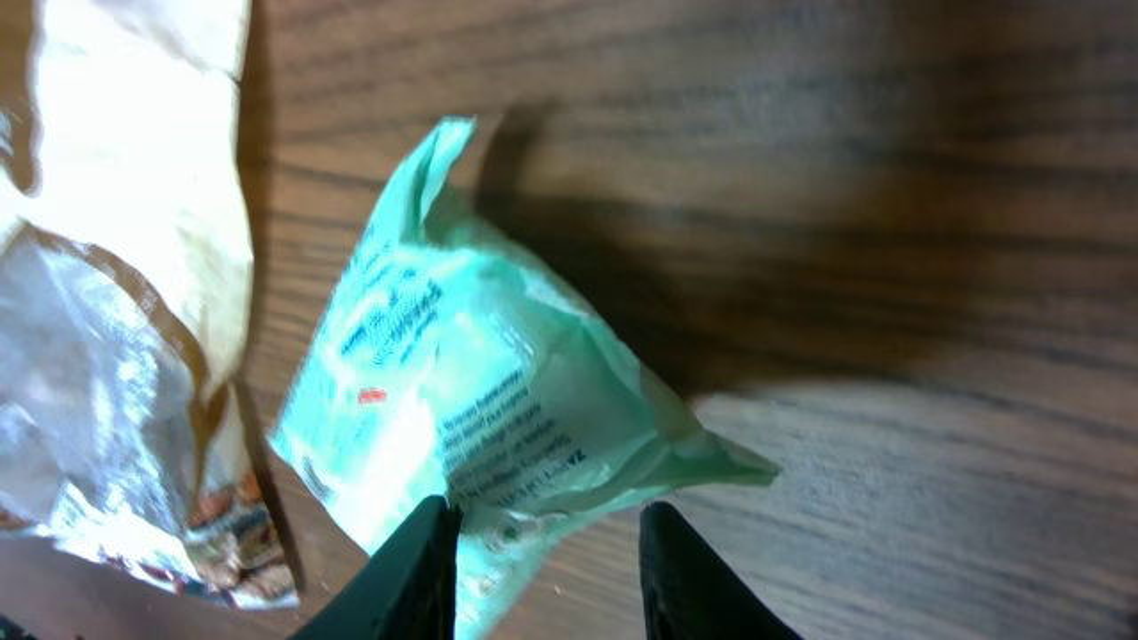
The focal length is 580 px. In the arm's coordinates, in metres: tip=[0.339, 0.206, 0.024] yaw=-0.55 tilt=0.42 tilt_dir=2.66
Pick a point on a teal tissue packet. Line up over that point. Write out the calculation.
Teal tissue packet: at (475, 397)
Spot straight below the gripper: (562, 528)
Offset right in the image ≈ -0.014 m
Offset up in the image ≈ 0.023 m
Image right, in the arm's axes = (cos(yaw), sin(yaw)) = (cos(-0.55), sin(-0.55)) = (0.853, -0.523)
Image up, in the arm's axes = (-sin(yaw), cos(yaw)) = (0.523, 0.853)
Move = offset right × image right + offset up × image up = -0.014 × (0.853, -0.523) + 0.023 × (0.523, 0.853) = (0.000, 0.027) m
New position = tip + move = (0.339, 0.206) + (0.000, 0.027) = (0.339, 0.233) m
Distance to move = √(0.000² + 0.027²) = 0.027 m
Lined up already (within 0.02 m)? 0.027 ≥ 0.02, so no
